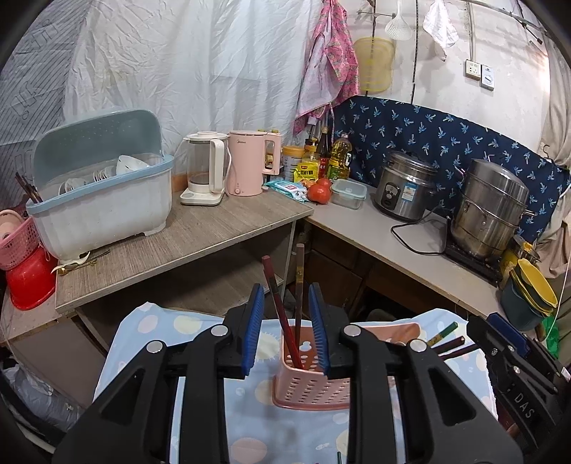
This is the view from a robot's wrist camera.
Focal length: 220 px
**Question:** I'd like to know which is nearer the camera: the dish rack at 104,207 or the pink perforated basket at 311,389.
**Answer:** I'd say the pink perforated basket.

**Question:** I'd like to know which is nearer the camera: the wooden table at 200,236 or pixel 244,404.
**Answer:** I'd say pixel 244,404.

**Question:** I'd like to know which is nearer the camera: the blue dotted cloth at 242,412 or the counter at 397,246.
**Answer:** I'd say the blue dotted cloth.

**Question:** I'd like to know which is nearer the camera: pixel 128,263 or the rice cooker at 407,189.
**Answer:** I'd say pixel 128,263.

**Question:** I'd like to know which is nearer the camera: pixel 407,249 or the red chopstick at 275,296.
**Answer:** I'd say the red chopstick at 275,296.

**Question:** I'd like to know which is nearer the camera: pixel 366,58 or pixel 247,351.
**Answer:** I'd say pixel 247,351.

